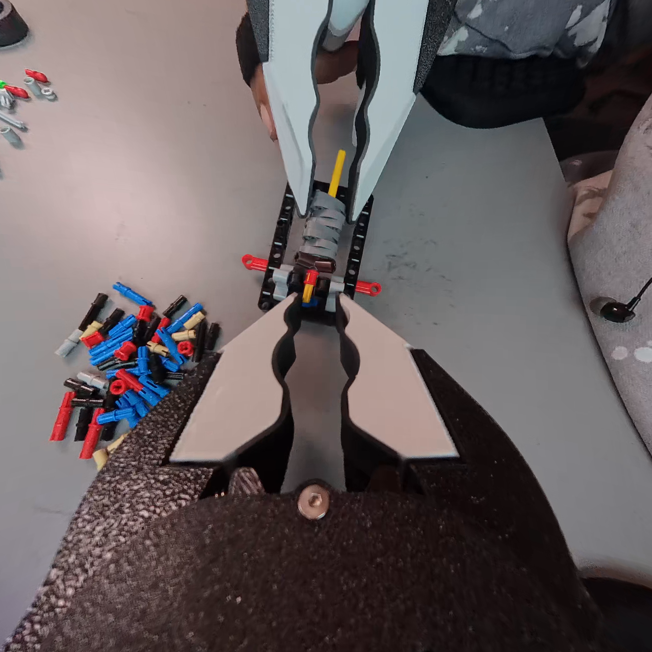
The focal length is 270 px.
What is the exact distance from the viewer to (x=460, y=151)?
237 millimetres

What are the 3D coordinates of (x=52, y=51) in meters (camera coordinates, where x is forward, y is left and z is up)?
(0.229, 0.229, 0.231)

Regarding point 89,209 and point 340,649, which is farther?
point 89,209

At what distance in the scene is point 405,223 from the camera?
20.6 centimetres

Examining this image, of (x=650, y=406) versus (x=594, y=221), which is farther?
(x=594, y=221)

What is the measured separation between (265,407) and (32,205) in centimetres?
23.0

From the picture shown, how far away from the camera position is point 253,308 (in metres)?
0.17

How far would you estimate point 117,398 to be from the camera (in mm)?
146

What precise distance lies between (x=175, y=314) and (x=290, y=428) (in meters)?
0.13

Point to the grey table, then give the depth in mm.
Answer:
(141,211), 188 mm

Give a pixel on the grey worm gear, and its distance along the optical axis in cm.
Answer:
(323, 225), 15.0 cm

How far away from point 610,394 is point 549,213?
0.14 m

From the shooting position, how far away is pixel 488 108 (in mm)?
235

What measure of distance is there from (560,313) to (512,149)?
157mm

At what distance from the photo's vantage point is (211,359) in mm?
91

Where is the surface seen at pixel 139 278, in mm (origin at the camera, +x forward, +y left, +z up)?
(172, 117, 30)

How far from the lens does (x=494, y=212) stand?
8.56 inches

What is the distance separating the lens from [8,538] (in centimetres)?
12.4

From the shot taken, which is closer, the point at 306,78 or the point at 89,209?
the point at 306,78
